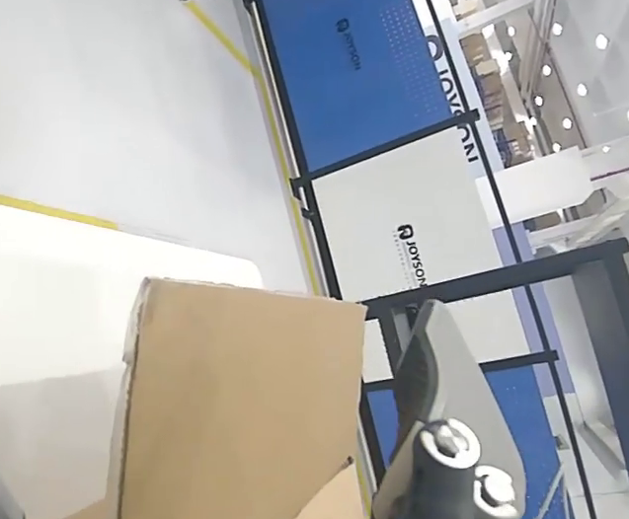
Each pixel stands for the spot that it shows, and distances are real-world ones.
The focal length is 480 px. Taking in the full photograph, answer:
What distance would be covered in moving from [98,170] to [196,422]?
146.6 cm

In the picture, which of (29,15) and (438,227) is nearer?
(29,15)

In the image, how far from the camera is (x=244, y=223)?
2405 millimetres

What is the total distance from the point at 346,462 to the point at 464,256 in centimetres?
274.7

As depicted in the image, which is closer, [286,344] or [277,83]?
[286,344]

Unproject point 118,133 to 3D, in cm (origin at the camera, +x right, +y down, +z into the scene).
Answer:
(-66.9, -44.6, 156.8)

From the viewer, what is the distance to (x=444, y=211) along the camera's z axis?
9.868 ft

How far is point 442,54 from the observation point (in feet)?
9.933

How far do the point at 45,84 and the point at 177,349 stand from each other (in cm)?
146.1

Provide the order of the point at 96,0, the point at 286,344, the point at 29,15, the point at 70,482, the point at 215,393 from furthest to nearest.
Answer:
the point at 96,0
the point at 29,15
the point at 70,482
the point at 286,344
the point at 215,393

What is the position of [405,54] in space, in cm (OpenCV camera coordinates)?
(52.9, -122.5, 308.7)

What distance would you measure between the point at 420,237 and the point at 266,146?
1.080 meters

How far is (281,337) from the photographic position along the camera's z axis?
207mm

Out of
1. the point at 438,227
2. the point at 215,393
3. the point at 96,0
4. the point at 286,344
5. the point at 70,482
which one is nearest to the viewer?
the point at 215,393

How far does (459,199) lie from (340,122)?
87.9 cm

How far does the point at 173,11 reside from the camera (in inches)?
88.57

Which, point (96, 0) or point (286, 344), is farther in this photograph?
point (96, 0)

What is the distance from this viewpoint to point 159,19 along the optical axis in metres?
2.087

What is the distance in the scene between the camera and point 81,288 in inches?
13.82

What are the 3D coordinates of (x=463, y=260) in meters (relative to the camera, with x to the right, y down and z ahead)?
(0.833, 0.013, 2.978)

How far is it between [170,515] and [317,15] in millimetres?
3558

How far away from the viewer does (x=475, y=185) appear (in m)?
2.953

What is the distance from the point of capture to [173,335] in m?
0.127
